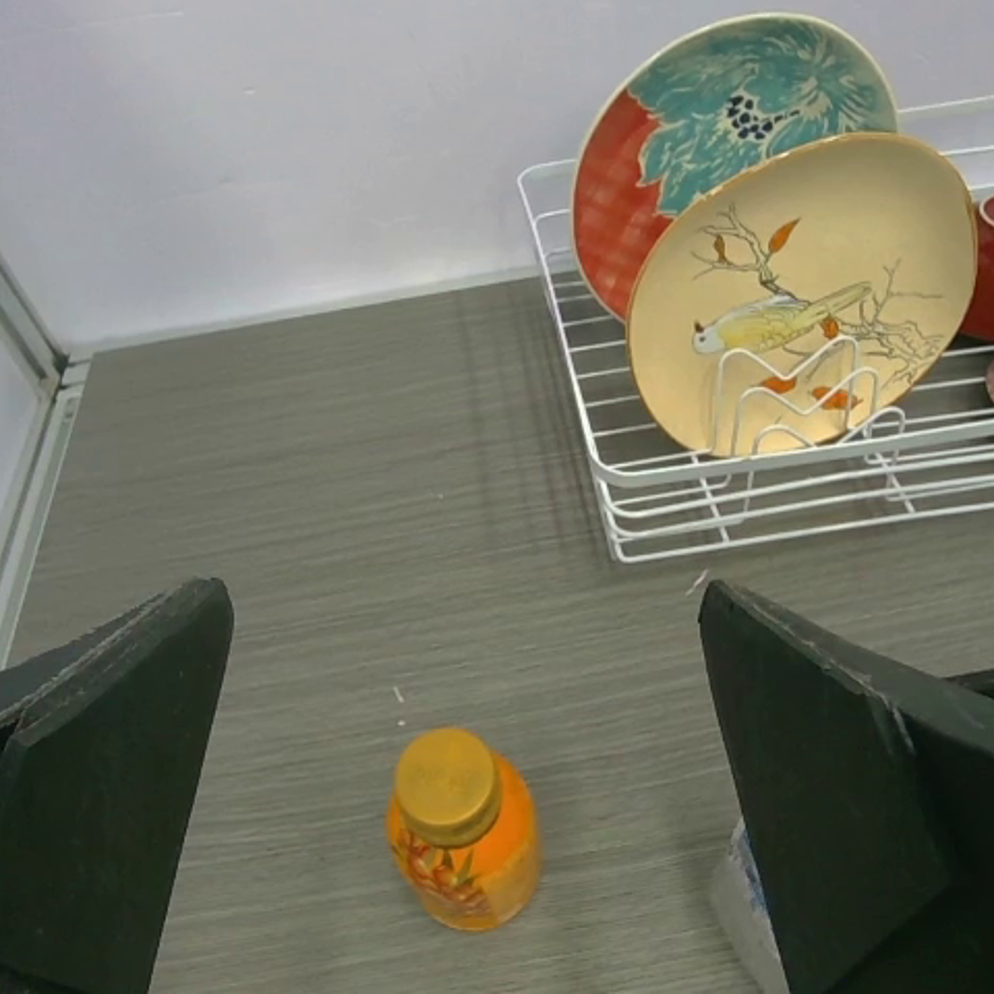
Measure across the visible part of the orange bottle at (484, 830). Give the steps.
Physical size ~ 6.0 cm
Edges: (388, 830), (537, 830)
Size in pixels = 537 - 388 = 149 px
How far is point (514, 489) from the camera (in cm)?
54.1
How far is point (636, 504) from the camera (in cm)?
51.2
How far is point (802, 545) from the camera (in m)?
0.487
